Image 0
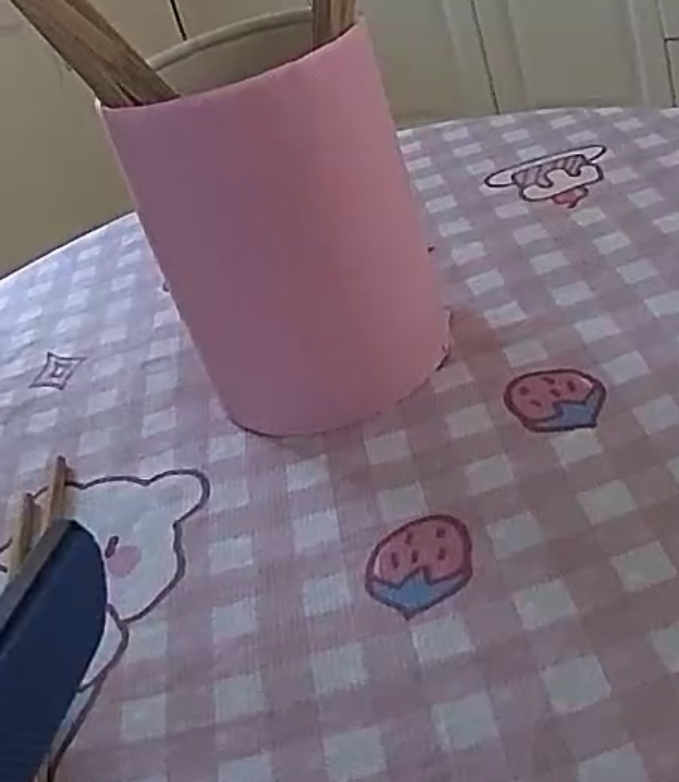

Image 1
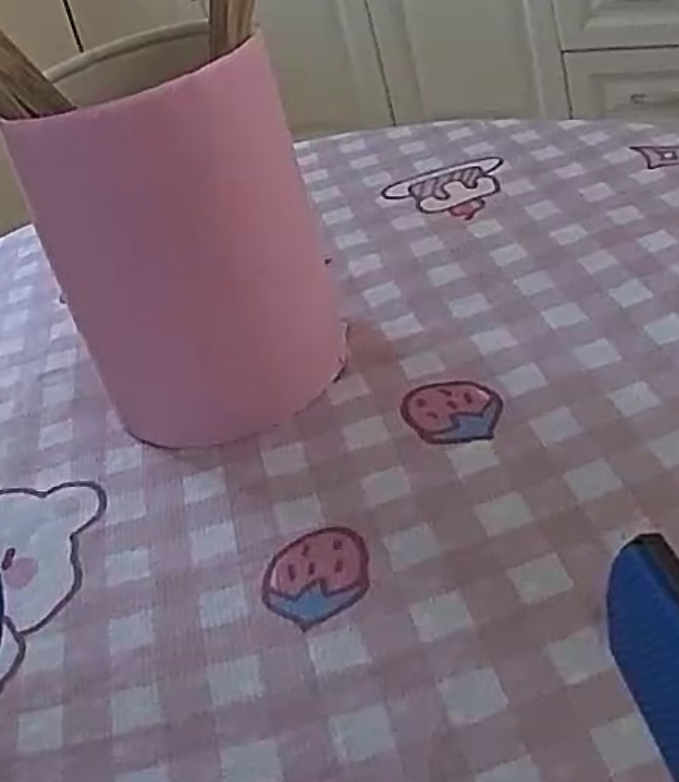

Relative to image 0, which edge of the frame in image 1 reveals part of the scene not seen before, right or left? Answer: Right.
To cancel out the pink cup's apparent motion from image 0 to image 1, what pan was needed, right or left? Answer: Left.
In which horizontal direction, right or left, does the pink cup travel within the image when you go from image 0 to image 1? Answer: Left.
